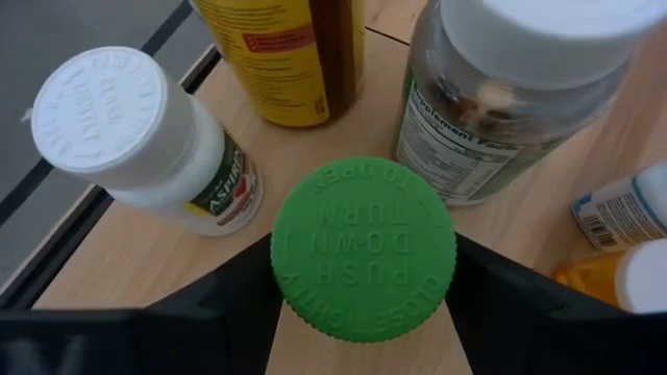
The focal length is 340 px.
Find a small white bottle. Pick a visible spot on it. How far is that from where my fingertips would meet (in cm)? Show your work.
Where the fingertips would meet: pixel (367, 249), depth ≈ 11.0 cm
Small white bottle: pixel (146, 141), depth ≈ 9.7 cm
Ahead = object depth - fingertip depth = 9.7 - 11.0 = -1.3 cm
Right of the fingertips ≈ -6.5 cm
Down from the fingertips ≈ -3.3 cm
Total distance = sqrt(ahead^2 + right^2 + down^2) = sqrt((-1.3)^2 + (-6.5)^2 + (-3.3)^2) = 7.4 cm
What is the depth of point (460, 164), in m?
0.123
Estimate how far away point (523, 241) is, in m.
0.211
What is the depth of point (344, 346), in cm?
16.1
